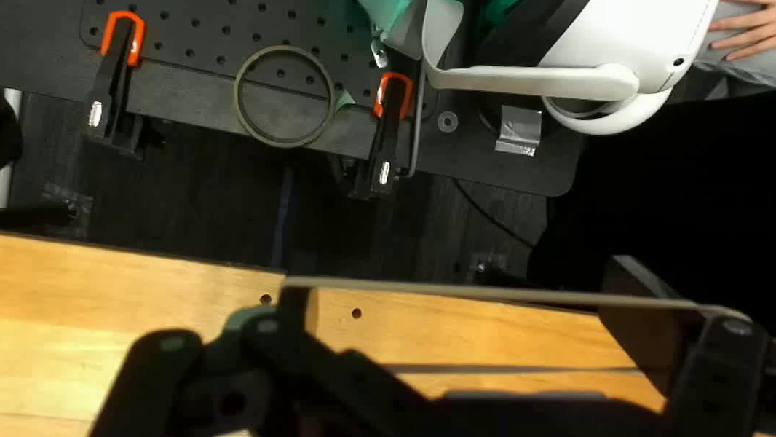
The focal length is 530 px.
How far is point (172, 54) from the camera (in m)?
0.436
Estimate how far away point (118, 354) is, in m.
0.442
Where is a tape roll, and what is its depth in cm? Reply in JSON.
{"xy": [308, 138], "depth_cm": 44.8}
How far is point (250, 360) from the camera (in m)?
0.109
